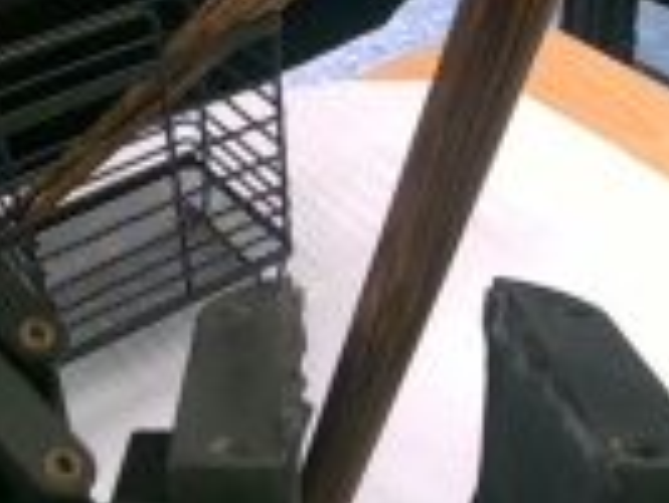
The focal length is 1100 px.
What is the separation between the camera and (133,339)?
1.431 feet

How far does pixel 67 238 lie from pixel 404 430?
18.0 centimetres

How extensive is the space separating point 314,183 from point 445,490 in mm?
189

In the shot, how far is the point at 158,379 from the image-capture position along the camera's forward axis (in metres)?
0.418

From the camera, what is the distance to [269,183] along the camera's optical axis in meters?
0.500

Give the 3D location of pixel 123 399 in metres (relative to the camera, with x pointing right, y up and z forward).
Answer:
(-0.081, -0.057, 0.411)

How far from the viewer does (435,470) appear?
37.7 cm

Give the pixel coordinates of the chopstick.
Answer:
(470, 128)

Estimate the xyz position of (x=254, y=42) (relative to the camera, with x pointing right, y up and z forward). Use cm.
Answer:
(-2.8, 7.2, 38.4)

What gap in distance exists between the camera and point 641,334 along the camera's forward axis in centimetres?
42.6

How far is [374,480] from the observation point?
377 mm

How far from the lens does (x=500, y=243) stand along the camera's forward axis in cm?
47.3

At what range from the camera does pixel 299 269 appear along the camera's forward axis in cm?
46.7

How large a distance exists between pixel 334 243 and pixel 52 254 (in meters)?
0.122
